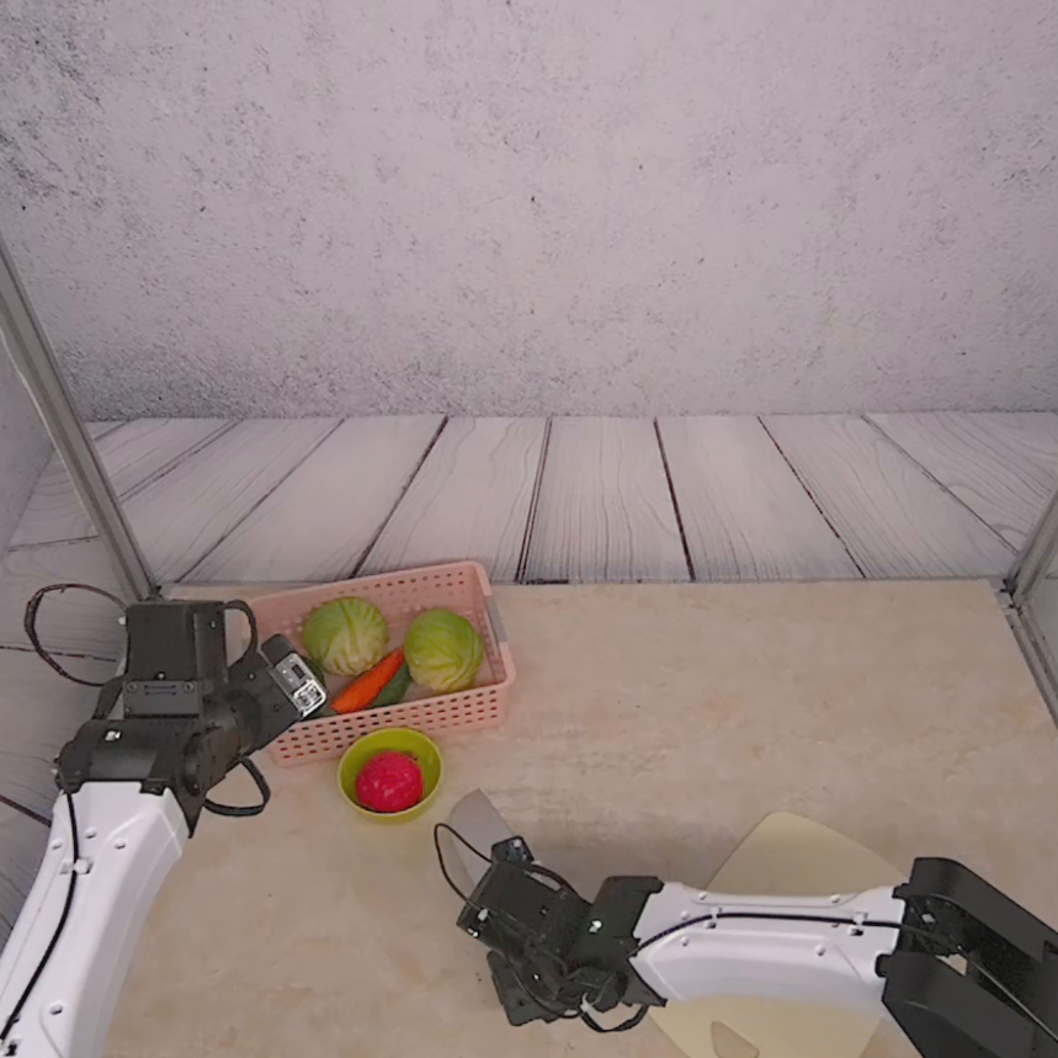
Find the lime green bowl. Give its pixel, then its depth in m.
(359, 750), 1.016 m
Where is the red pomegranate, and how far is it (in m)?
(391, 781), 0.967 m
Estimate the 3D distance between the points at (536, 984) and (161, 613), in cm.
40.9
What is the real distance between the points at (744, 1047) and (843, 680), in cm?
47.1
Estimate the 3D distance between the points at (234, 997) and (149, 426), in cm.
64.7
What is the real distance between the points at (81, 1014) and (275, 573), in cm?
87.9
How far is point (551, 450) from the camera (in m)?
1.11
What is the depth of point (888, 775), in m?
1.05
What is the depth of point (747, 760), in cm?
106.1
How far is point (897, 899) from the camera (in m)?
0.51
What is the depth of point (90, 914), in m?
0.47
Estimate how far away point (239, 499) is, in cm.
117.1
